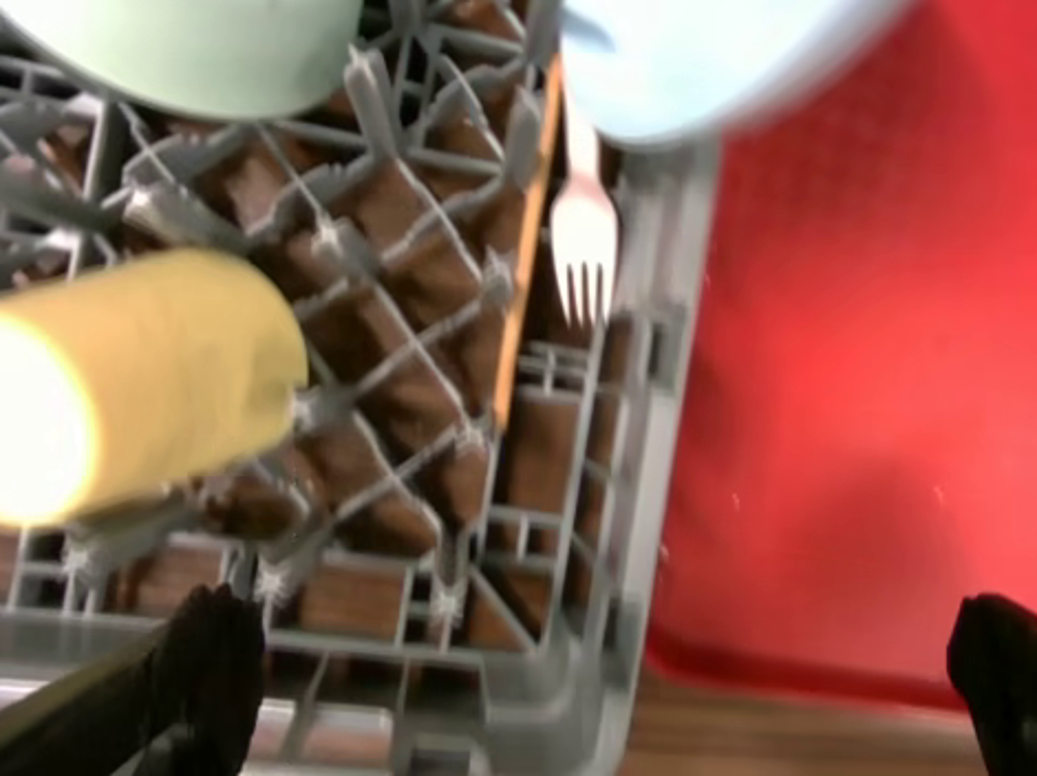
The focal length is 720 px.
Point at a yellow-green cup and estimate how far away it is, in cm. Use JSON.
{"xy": [107, 413], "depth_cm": 17.8}
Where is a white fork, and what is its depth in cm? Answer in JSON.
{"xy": [583, 228], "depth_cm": 27.8}
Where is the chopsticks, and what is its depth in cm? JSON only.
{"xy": [535, 228], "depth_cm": 29.0}
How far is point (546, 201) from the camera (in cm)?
30.0
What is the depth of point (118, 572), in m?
0.282
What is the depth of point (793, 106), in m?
0.333
